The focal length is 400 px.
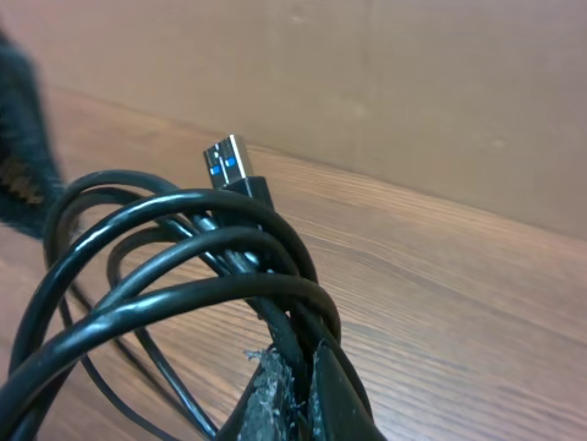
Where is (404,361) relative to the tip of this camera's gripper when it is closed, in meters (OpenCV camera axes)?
(0.112, 0.113, 0.314)

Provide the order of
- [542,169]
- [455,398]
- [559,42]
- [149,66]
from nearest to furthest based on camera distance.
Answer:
[455,398] → [559,42] → [542,169] → [149,66]

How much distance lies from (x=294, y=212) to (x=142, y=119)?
41.7cm

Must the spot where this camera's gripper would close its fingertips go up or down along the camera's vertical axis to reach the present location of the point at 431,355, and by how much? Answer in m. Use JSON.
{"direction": "down", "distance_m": 0.109}

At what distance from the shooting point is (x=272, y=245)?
4.08 inches

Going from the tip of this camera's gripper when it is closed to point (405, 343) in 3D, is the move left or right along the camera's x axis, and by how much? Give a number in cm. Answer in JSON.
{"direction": "right", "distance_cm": 11.8}

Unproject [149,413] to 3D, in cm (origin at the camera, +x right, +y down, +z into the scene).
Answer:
(-13.7, 18.5, 38.4)

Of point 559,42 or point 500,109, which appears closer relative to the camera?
point 559,42

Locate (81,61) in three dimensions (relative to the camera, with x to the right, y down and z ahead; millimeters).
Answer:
(-431, -323, 819)

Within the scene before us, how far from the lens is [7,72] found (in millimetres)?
150

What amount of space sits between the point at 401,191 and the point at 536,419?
0.342 metres

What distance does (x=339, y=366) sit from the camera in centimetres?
7.8

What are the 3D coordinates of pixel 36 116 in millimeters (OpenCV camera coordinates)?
(-97, -39, 153)

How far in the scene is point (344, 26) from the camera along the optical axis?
513mm

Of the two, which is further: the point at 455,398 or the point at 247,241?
the point at 455,398

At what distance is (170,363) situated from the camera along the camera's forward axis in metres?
0.419

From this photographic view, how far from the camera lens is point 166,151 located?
2.336ft

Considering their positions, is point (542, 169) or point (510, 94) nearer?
point (510, 94)

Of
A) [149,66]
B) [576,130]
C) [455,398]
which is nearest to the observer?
[455,398]

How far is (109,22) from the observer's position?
2.345 feet

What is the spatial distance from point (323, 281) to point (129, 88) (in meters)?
0.581

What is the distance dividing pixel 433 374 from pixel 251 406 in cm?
38.8

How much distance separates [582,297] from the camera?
0.456 m

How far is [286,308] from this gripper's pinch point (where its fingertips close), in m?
0.014

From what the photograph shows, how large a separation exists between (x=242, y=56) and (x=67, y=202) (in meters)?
0.536

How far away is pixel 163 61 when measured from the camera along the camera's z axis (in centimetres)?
70.8

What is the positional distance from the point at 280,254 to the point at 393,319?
376 mm
